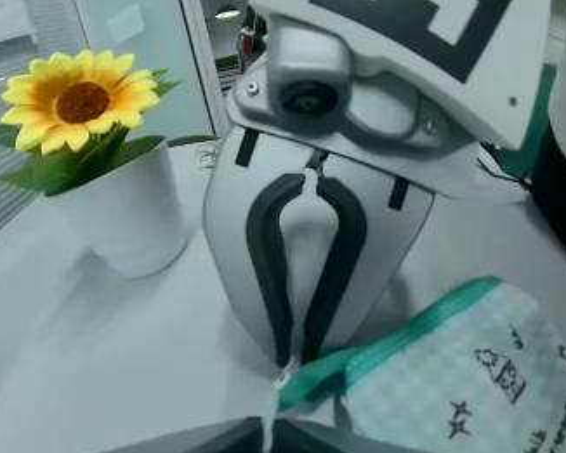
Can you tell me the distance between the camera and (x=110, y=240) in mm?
176

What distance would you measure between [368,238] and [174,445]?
0.374ft

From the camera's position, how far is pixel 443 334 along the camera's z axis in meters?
0.116

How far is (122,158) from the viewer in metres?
0.204

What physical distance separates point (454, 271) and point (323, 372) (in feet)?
0.432

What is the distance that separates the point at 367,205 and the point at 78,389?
0.214 m

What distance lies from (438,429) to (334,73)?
0.467ft

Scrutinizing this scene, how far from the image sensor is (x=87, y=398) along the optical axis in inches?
4.73

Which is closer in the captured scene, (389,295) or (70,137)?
(70,137)

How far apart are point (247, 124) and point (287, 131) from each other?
0.019 metres

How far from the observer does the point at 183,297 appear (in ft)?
0.611

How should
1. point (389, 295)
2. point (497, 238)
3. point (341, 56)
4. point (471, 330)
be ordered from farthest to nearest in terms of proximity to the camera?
point (497, 238) → point (389, 295) → point (471, 330) → point (341, 56)

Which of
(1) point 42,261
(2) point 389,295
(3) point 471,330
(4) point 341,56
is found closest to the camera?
(4) point 341,56

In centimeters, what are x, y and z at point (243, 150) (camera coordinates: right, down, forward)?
(-1.8, -3.6, 12.5)

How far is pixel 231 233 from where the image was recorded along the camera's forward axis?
0.123m

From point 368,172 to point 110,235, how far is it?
0.582ft

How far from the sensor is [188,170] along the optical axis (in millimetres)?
417

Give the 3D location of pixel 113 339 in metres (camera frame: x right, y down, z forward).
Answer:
(-0.127, 0.079, 0.159)

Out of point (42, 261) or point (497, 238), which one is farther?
point (42, 261)

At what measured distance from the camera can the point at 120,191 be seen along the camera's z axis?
16.2 centimetres

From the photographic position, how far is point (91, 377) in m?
0.133

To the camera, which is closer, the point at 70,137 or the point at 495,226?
the point at 70,137

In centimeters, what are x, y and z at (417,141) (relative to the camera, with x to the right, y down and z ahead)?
(6.0, -4.0, 11.3)
